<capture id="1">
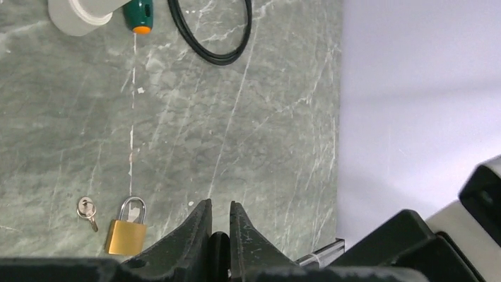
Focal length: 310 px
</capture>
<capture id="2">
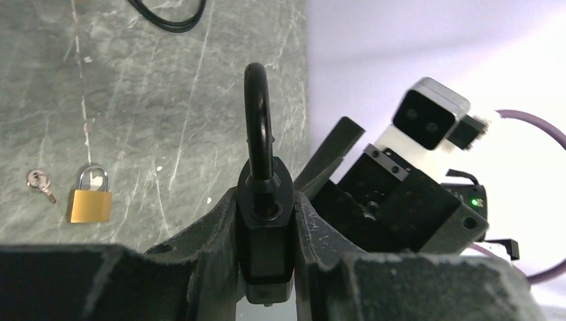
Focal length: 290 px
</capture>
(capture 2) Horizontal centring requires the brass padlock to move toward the right.
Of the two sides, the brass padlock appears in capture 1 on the left.
